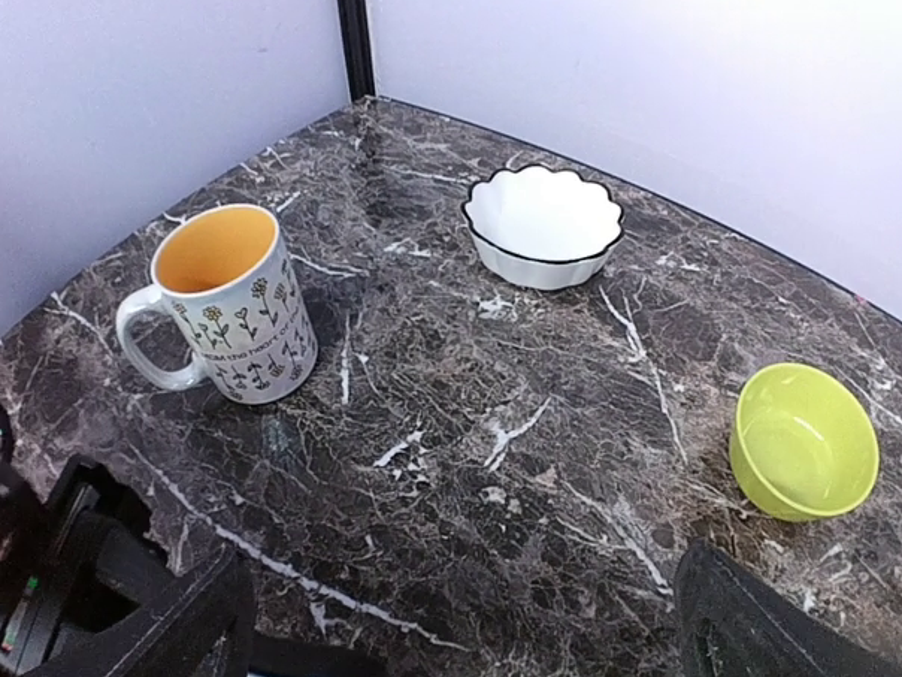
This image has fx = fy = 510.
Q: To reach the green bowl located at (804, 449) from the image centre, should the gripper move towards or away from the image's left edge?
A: away from
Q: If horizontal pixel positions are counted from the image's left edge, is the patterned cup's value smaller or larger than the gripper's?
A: smaller
